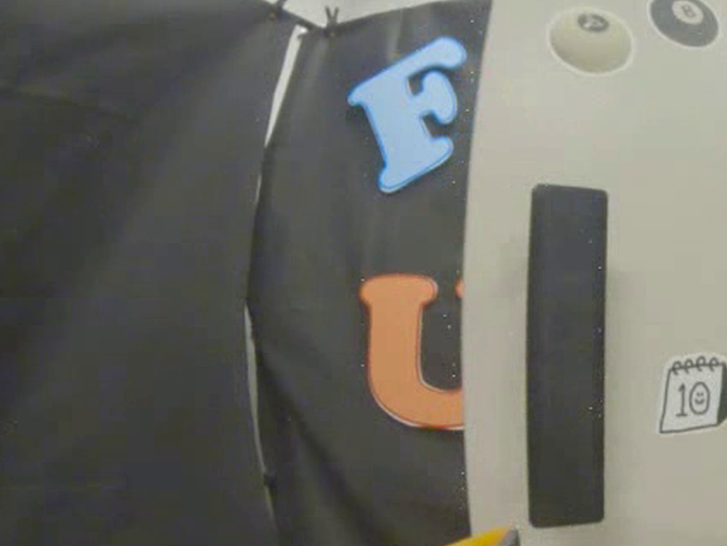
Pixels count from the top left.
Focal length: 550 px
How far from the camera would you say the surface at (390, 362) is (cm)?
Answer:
About 98.7cm
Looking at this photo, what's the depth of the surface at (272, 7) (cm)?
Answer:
About 124.0cm
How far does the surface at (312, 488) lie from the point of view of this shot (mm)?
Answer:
About 1038mm
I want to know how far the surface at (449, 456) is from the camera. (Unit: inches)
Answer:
About 35.3in
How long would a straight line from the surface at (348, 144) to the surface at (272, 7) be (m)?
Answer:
About 0.518m
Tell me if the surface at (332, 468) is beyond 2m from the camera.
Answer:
No
